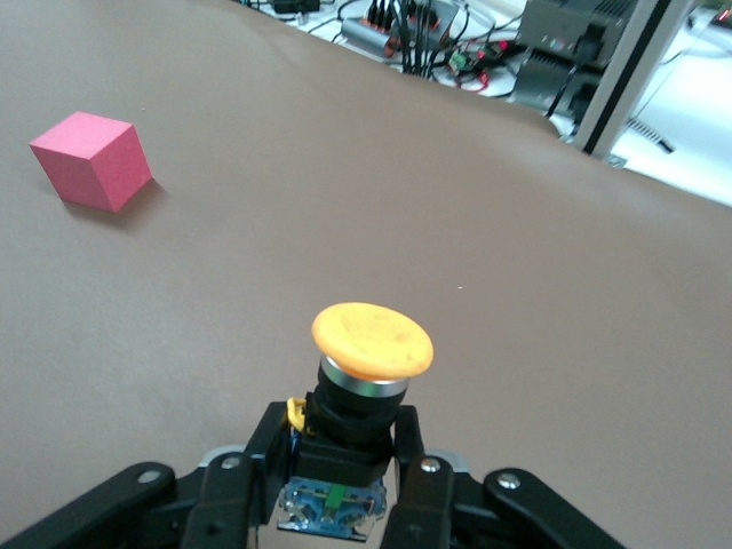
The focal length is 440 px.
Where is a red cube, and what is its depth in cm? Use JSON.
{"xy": [89, 154], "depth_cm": 36.4}
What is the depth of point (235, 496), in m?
0.10
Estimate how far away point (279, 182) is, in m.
0.45
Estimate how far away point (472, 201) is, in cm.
44.9
